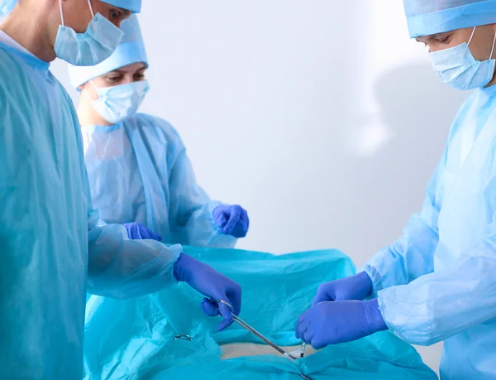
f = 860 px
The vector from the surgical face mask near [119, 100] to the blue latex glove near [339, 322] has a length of 0.85 m.
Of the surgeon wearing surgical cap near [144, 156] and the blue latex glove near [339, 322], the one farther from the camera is the surgeon wearing surgical cap.
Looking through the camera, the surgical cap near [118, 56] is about 2.11 m away.
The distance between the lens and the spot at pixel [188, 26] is 2.71 m.
